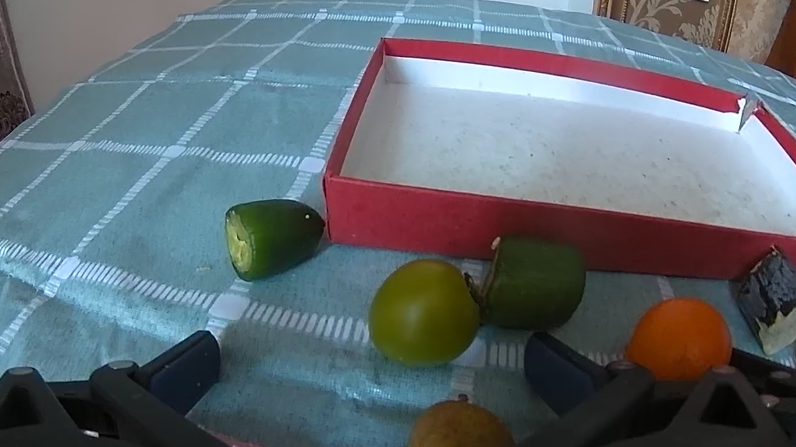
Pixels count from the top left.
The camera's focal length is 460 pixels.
**Question:** If detections are sorted by top-left-origin y in descending order, which comes first, the brown fruit seen at (455, 431) or the yellow-green fruit seen at (424, 310)?
**Answer:** the brown fruit

**Question:** With y pointing up, when moving the mouse from the brown fruit seen at (455, 431) to the yellow-green fruit seen at (424, 310), is the vertical offset negative or positive?
**Answer:** positive

